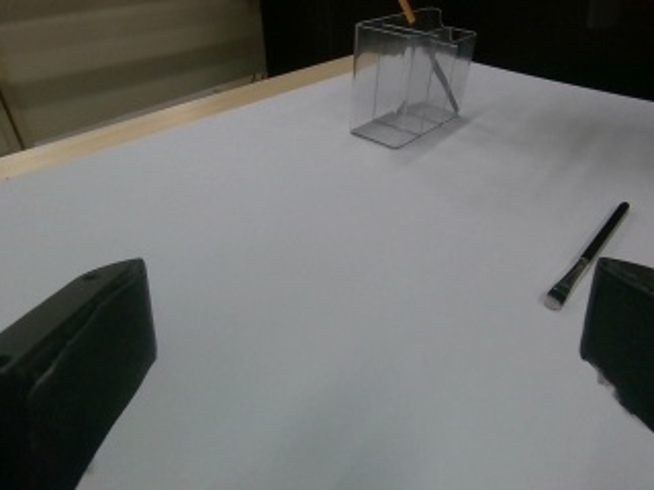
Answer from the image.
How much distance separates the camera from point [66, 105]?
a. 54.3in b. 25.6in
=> a. 54.3in
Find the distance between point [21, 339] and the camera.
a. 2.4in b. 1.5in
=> a. 2.4in
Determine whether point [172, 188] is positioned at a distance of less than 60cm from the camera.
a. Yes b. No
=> a. Yes
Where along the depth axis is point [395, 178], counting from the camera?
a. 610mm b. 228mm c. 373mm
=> c. 373mm
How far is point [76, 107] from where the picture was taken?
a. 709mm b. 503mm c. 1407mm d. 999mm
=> c. 1407mm
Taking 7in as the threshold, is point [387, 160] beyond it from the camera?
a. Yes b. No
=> a. Yes
